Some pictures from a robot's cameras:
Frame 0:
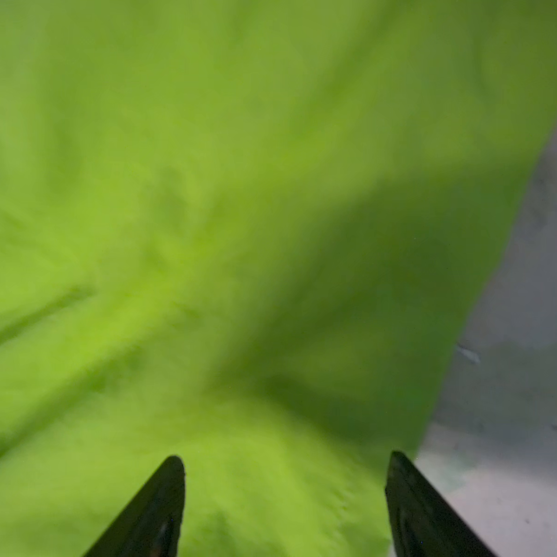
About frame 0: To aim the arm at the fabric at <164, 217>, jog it 3.8 centimetres to the left and 5.9 centimetres up.
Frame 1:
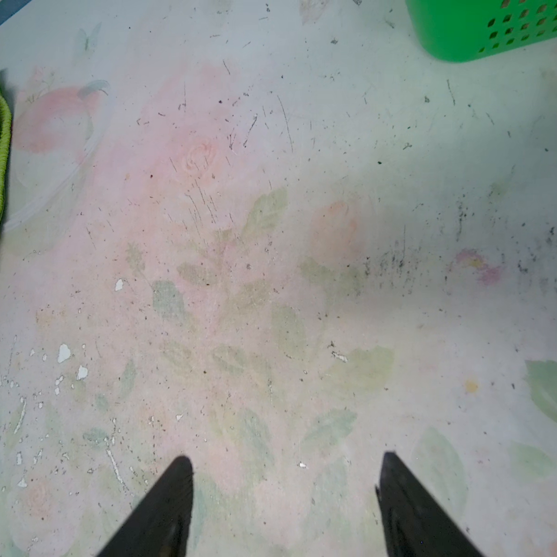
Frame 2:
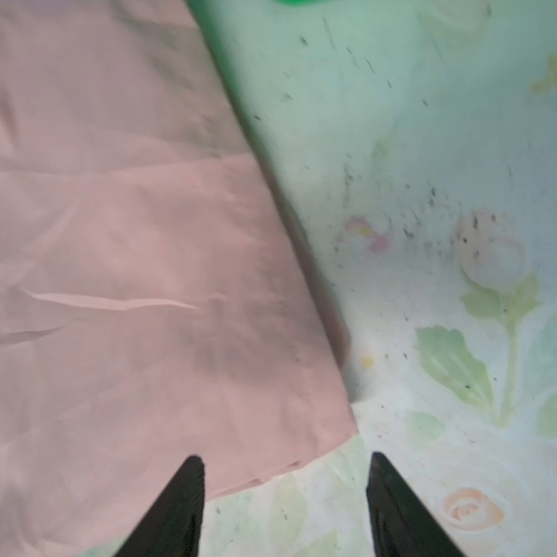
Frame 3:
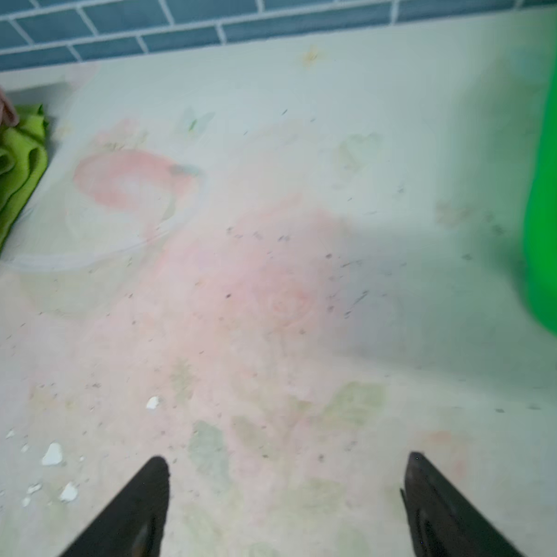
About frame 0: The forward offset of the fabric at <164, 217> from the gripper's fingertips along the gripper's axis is 4.7 centimetres.
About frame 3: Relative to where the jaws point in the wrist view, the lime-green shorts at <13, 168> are 4.0 centimetres up.
